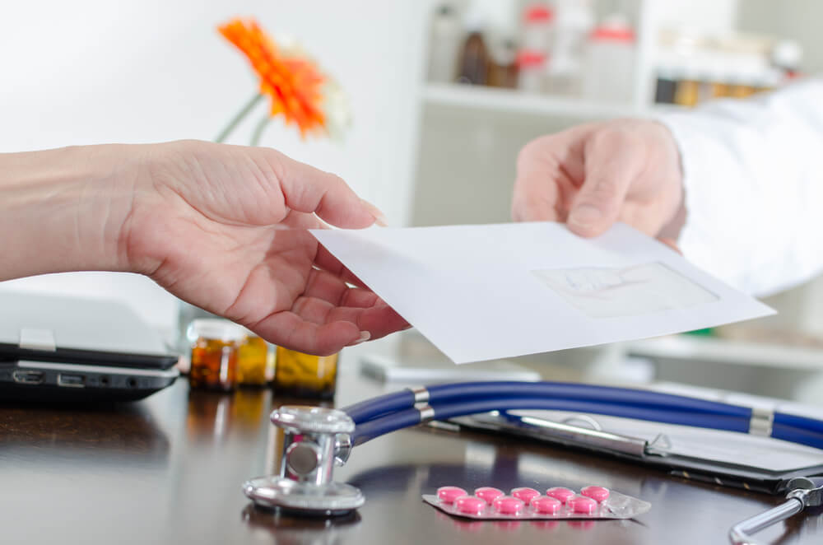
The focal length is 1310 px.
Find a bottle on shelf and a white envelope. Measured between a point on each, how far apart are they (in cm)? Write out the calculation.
Bottle on shelf: at (610, 61), depth ~ 171.7 cm
White envelope: at (536, 285), depth ~ 63.4 cm
Difference across the image ~ 34.7 cm
Depth difference = 171.7 - 63.4 = 108.3 cm
Straight-line distance = sqrt(difference across the image**2 + depth difference**2) = sqrt(34.7**2 + 108.3**2) = 113.7 cm
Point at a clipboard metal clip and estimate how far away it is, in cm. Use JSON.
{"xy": [569, 432], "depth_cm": 63.0}
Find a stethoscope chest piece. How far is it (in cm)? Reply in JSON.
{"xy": [309, 464], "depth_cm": 49.2}
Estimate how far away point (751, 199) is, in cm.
101.0
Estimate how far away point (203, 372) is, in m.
0.72
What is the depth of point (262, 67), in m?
0.82
